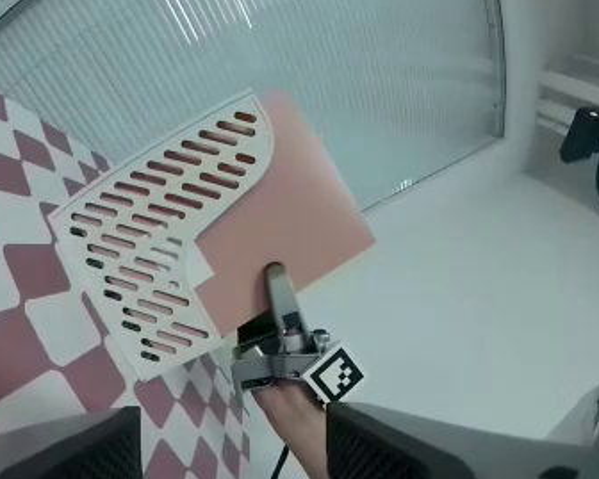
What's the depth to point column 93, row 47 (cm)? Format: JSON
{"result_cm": 48.3}
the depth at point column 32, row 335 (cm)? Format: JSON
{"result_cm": 15.3}
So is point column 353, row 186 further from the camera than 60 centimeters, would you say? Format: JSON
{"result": true}
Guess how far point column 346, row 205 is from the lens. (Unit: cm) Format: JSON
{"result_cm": 37.4}
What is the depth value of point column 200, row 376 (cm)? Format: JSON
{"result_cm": 46.4}
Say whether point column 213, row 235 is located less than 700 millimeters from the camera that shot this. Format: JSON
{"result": true}
